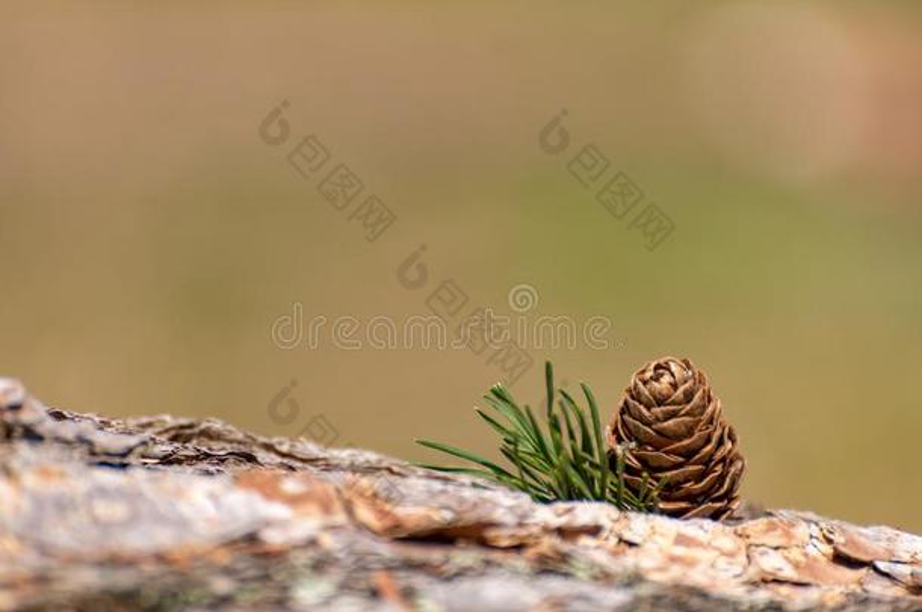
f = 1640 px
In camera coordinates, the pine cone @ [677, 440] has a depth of 0.300 meters.
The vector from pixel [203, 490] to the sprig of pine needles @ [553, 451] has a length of 0.075 meters.
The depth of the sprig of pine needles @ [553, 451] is 0.297 meters.
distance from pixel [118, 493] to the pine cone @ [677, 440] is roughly 0.107 meters
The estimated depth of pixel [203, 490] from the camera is 0.247 meters.
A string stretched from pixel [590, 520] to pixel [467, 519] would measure 0.023 meters.
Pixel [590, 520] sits 0.268 meters from the camera.
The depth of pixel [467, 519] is 0.256 meters.
